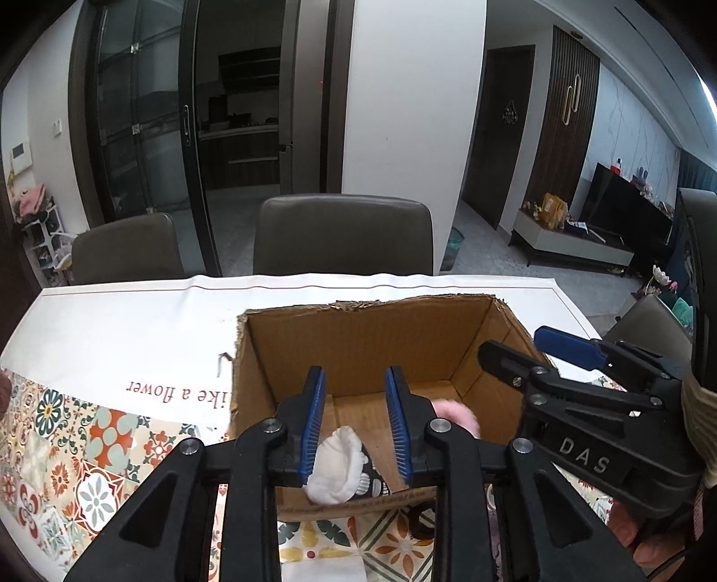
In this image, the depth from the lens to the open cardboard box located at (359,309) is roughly 0.2 metres.
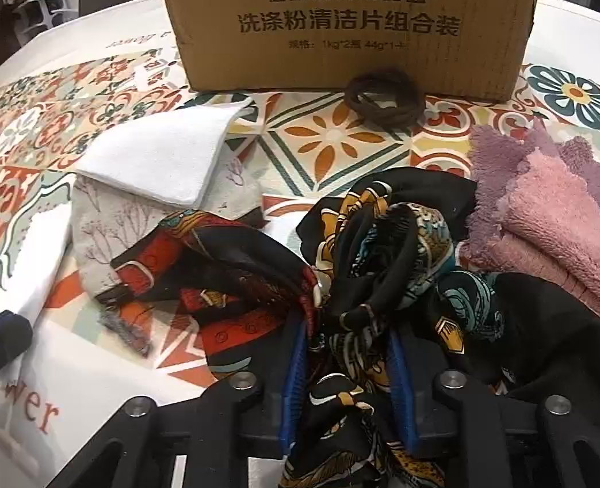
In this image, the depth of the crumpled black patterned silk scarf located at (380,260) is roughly 0.1 metres.
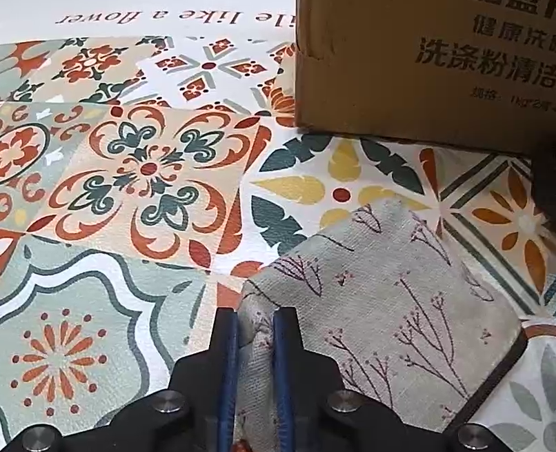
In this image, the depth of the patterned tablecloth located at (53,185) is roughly 0.2 metres.
